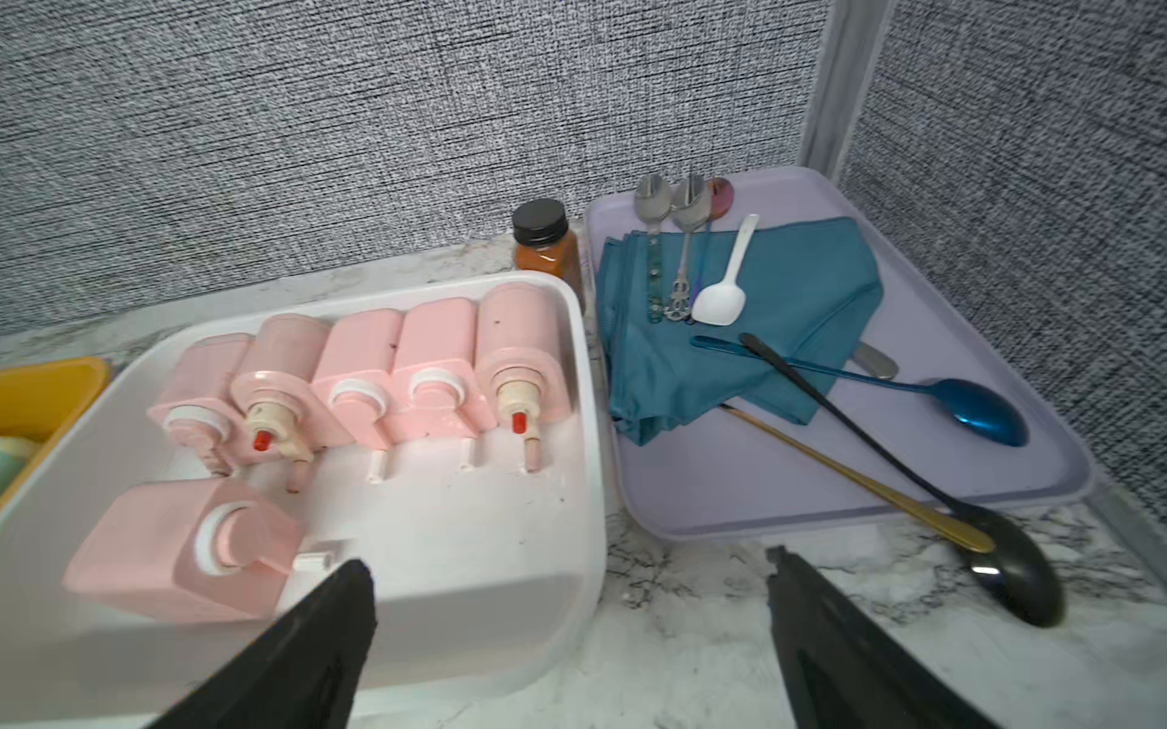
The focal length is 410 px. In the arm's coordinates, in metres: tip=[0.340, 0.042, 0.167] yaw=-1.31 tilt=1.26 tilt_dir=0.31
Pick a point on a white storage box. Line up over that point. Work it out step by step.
White storage box: at (441, 644)
Spot straight below the gripper: (617, 700)
Offset right in the image ≈ -0.096 m
Offset up in the image ≈ 0.025 m
Image right, in the arm's axes = (cos(yaw), sin(yaw)) = (cos(-1.31), sin(-1.31)) = (0.258, -0.966)
Image up, in the arm's axes = (-sin(yaw), cos(yaw)) = (0.966, 0.258)
Move = offset right · image right + offset up · image up = -0.096 · (0.258, -0.966) + 0.025 · (0.966, 0.258) = (-0.001, 0.099) m
New position = tip + move = (0.340, 0.042) + (-0.001, 0.099) = (0.339, 0.141) m
Length of the move = √((-0.001)² + 0.099²) = 0.099 m
Lined up already (within 0.02 m)? 0.099 ≥ 0.02, so no
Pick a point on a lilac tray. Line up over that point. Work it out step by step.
Lilac tray: at (821, 504)
Spot straight below the gripper: (617, 700)
Offset right in the image ≈ 0.131 m
Offset up in the image ≈ 0.085 m
Image right, in the arm's axes = (cos(yaw), sin(yaw)) = (cos(-1.31), sin(-1.31)) = (0.258, -0.966)
Image up, in the arm's axes = (-sin(yaw), cos(yaw)) = (0.966, 0.258)
Move = offset right · image right + offset up · image up = 0.131 · (0.258, -0.966) + 0.085 · (0.966, 0.258) = (0.116, -0.105) m
New position = tip + move = (0.340, 0.042) + (0.116, -0.105) = (0.456, -0.063) m
Length of the move = √(0.116² + (-0.105)²) = 0.156 m
Lined up already (within 0.02 m)? 0.156 ≥ 0.02, so no
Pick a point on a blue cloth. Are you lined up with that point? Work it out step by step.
Blue cloth: at (789, 304)
Spot straight below the gripper: (617, 700)
Offset right in the image ≈ 0.164 m
Offset up in the image ≈ 0.240 m
Image right, in the arm's axes = (cos(yaw), sin(yaw)) = (cos(-1.31), sin(-1.31)) = (0.258, -0.966)
Image up, in the arm's axes = (-sin(yaw), cos(yaw)) = (0.966, 0.258)
Move = offset right · image right + offset up · image up = 0.164 · (0.258, -0.966) + 0.240 · (0.966, 0.258) = (0.274, -0.097) m
New position = tip + move = (0.340, 0.042) + (0.274, -0.097) = (0.614, -0.055) m
Length of the move = √(0.274² + (-0.097)²) = 0.291 m
Lined up (within 0.02 m)? 0.291 ≥ 0.02, so no
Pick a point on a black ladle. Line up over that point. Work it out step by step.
Black ladle: at (1009, 568)
Spot straight below the gripper: (617, 700)
Offset right in the image ≈ 0.201 m
Offset up in the image ≈ 0.045 m
Image right, in the arm's axes = (cos(yaw), sin(yaw)) = (cos(-1.31), sin(-1.31)) = (0.258, -0.966)
Image up, in the arm's axes = (-sin(yaw), cos(yaw)) = (0.966, 0.258)
Move = offset right · image right + offset up · image up = 0.201 · (0.258, -0.966) + 0.045 · (0.966, 0.258) = (0.095, -0.183) m
New position = tip + move = (0.340, 0.042) + (0.095, -0.183) = (0.435, -0.141) m
Length of the move = √(0.095² + (-0.183)²) = 0.206 m
Lined up already (within 0.02 m)? 0.206 ≥ 0.02, so no
